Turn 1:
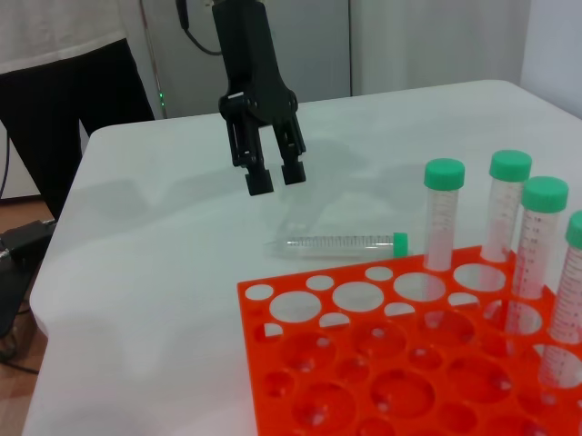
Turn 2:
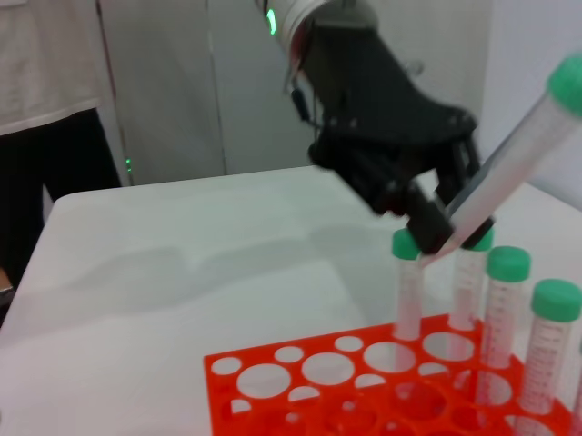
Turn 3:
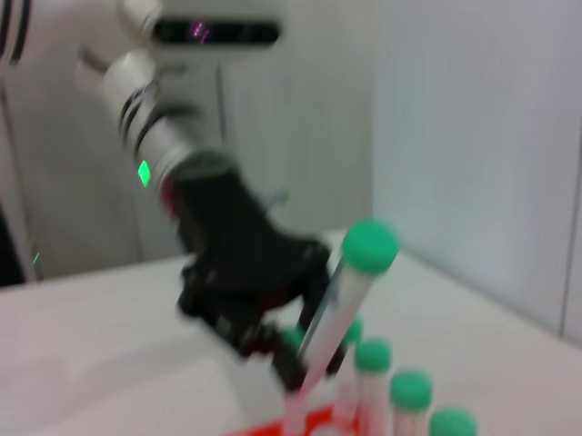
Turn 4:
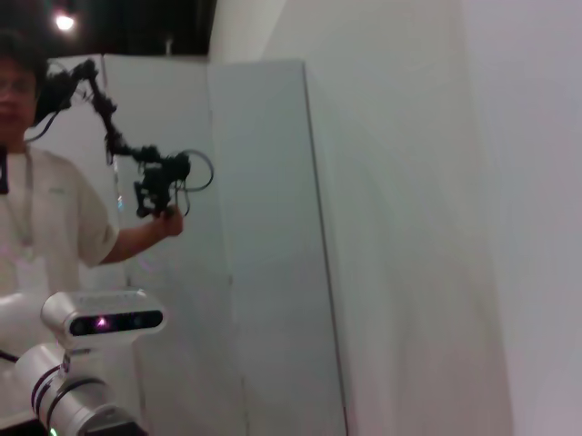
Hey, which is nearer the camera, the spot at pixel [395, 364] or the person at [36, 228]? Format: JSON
{"estimate": "person at [36, 228]"}

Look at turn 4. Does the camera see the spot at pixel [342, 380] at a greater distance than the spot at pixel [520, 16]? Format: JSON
{"estimate": true}

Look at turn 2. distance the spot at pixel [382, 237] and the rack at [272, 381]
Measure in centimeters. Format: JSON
{"estimate_cm": 26.7}

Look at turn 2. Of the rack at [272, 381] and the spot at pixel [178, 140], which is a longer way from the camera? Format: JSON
{"estimate": "spot at pixel [178, 140]"}

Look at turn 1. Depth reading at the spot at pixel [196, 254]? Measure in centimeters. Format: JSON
{"estimate_cm": 47.9}

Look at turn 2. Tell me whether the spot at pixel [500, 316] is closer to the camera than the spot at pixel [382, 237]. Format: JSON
{"estimate": true}

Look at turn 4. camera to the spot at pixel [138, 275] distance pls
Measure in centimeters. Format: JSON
{"estimate_cm": 201.9}

